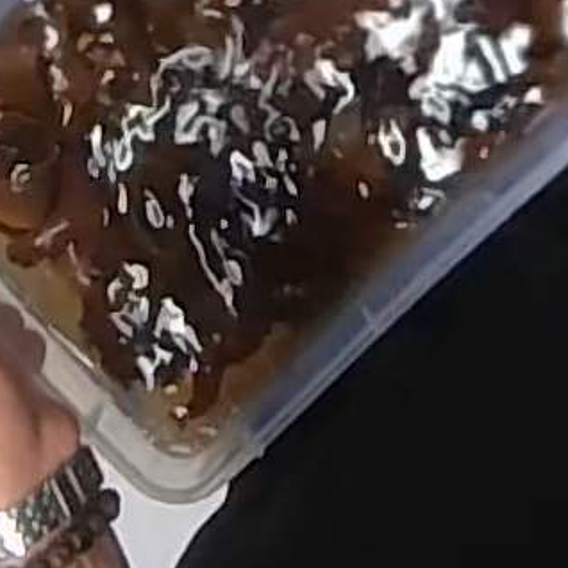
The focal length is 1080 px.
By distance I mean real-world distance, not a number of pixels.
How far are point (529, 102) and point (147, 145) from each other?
191 mm

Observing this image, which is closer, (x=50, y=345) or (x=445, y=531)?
(x=50, y=345)

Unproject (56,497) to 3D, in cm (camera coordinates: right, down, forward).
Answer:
(-9.9, 9.2, 47.8)

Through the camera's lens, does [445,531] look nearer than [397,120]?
No

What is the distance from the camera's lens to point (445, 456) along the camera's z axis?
29.67 inches

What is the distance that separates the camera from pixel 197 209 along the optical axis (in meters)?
0.559

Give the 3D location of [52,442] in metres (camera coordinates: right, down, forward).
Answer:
(-0.104, 0.070, 0.491)

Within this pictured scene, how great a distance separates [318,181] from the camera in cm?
56.2

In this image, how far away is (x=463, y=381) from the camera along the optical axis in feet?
2.452

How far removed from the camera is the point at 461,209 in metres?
0.530

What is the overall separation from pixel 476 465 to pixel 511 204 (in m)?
0.306

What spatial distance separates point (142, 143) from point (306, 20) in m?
0.104

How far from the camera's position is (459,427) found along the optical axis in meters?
0.758

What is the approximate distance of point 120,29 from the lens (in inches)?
20.76

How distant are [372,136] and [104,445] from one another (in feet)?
0.660

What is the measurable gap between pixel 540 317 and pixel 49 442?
0.371 meters

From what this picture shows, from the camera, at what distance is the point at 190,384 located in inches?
23.11

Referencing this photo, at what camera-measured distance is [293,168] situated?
559 mm

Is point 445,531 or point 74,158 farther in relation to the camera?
point 445,531

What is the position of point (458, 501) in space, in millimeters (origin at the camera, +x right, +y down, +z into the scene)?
(114, 141, 757)

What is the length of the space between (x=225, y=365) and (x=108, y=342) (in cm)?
6.3
